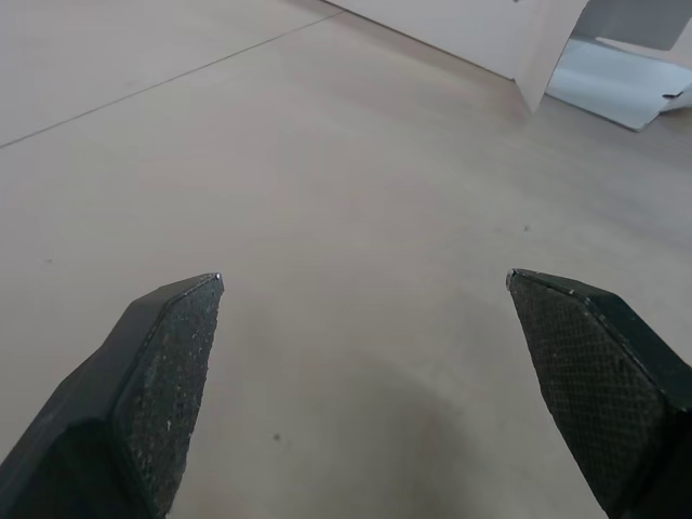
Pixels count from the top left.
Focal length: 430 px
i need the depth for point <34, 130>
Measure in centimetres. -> 19 centimetres
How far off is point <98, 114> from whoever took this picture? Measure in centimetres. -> 20 centimetres
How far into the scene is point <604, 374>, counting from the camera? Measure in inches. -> 3 inches
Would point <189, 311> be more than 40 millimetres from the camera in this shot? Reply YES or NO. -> YES
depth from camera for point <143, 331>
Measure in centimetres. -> 7 centimetres
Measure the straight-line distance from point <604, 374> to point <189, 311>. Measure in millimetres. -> 72 millimetres
